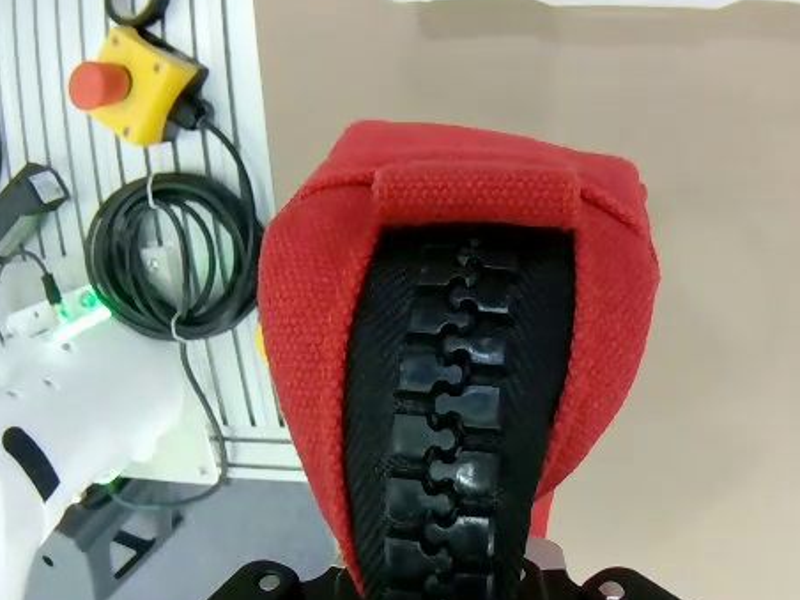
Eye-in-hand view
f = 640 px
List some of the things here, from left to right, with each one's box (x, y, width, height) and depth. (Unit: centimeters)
white plastic part: [4, 248, 215, 237]; 59.1 cm
coiled black cable: [85, 119, 177, 389]; 51.1 cm

